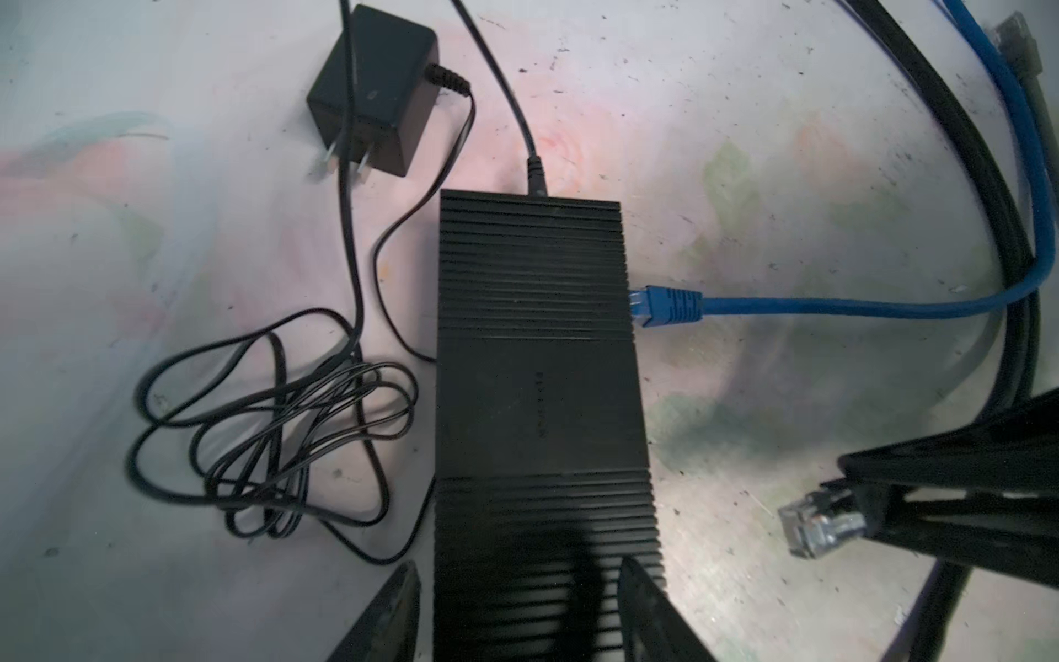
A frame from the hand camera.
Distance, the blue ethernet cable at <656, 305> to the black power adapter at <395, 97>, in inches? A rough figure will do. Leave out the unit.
5
